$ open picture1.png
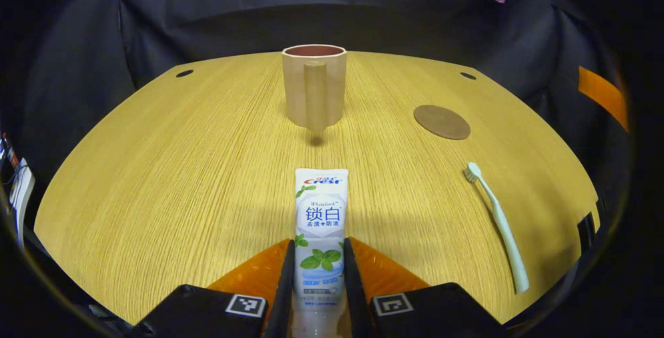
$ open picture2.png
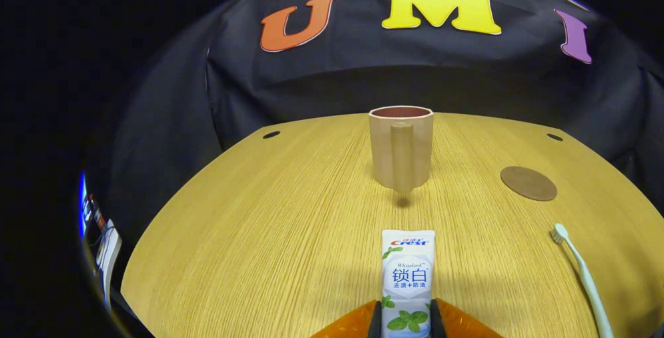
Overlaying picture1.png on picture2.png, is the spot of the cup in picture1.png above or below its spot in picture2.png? above
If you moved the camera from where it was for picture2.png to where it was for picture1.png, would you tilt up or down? down
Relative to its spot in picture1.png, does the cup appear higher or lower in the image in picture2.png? lower
